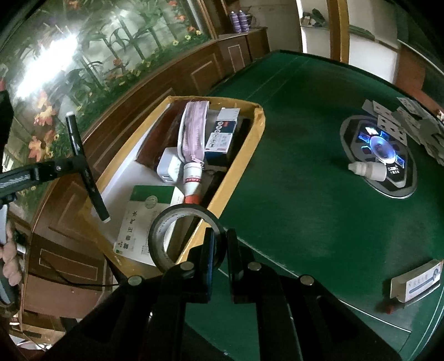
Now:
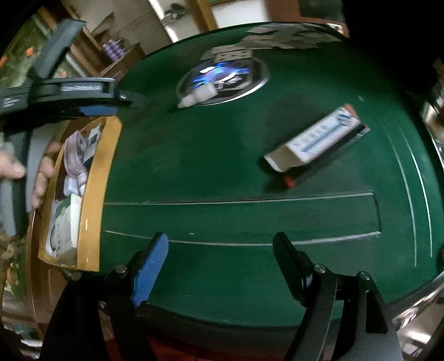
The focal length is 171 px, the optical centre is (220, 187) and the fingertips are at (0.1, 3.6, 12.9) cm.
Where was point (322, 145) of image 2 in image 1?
[417, 291]
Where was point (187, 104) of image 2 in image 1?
[359, 171]
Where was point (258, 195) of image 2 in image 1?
[369, 310]
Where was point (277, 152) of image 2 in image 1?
[397, 281]
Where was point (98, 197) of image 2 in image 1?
[216, 214]
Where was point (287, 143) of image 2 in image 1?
[407, 281]
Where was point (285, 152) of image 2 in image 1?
[402, 286]
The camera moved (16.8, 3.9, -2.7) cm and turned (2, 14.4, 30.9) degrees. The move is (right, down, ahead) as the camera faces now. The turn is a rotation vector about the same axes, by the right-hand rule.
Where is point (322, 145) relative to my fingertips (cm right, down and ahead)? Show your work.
Match in image 1: (417, 291)
Lens distortion: too large to triangulate
Depth ~ 16.2 cm
Right of the camera ~ 11.3 cm
Down from the camera ~ -4.8 cm
From the fingertips = (right, down, depth) - fingertips = (11.3, -4.8, 16.2) - (0.1, 3.6, 12.9) = (11.2, -8.4, 3.3) cm
Would the fingertips close on that exact spot? no
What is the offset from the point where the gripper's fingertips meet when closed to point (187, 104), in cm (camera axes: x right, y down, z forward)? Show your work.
Match in image 1: (359, 171)
Lens distortion: too large to triangulate
Depth ~ 26.1 cm
Right of the camera ~ -5.6 cm
Down from the camera ~ -14.1 cm
From the fingertips = (right, down, depth) - fingertips = (-5.6, -14.1, 26.1) - (0.1, 3.6, 12.9) = (-5.7, -17.7, 13.2) cm
Would the fingertips close on that exact spot? no
